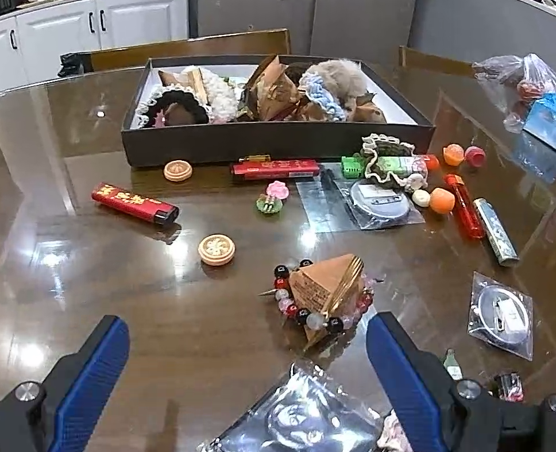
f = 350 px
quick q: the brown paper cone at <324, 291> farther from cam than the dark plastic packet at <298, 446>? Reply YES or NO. YES
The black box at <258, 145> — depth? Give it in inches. 12.6
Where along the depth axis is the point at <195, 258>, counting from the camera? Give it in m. 0.247
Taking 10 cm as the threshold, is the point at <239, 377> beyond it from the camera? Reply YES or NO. YES
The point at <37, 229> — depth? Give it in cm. 24.9
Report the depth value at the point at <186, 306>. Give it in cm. 21.8
